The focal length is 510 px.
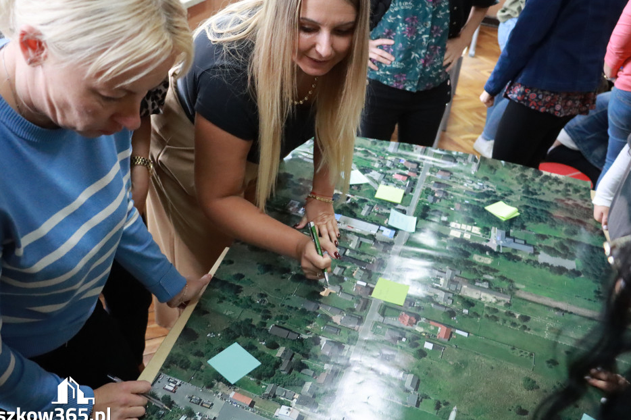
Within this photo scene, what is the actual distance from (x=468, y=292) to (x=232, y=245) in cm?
61

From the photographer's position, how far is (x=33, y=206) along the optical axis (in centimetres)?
77

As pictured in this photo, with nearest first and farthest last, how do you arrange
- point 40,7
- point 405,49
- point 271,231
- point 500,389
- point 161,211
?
point 40,7, point 500,389, point 271,231, point 161,211, point 405,49

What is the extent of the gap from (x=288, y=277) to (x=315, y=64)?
52 cm

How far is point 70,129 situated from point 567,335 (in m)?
1.13

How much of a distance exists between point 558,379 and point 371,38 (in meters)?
1.40

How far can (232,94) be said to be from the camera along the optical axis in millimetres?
1158

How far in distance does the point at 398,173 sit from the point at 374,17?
65 centimetres

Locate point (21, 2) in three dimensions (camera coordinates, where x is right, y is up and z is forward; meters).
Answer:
(-0.40, 0.29, 0.69)

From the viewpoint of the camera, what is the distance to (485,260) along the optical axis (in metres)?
1.35

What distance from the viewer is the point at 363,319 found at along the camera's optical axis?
3.79ft

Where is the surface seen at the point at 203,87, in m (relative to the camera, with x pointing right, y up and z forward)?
(-0.26, 0.29, 1.17)

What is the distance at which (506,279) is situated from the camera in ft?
4.28

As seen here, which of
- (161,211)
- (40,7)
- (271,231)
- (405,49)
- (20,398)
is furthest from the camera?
(405,49)

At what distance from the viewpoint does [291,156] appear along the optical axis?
1.72 meters

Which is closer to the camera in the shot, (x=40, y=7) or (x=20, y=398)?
(x=40, y=7)

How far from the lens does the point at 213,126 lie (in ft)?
3.85

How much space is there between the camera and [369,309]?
46.4 inches

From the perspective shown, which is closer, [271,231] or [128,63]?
[128,63]

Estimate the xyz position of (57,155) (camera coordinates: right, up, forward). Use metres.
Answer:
(-0.42, 0.09, 0.81)

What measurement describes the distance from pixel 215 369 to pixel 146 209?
2.79ft

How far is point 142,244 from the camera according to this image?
45.1 inches
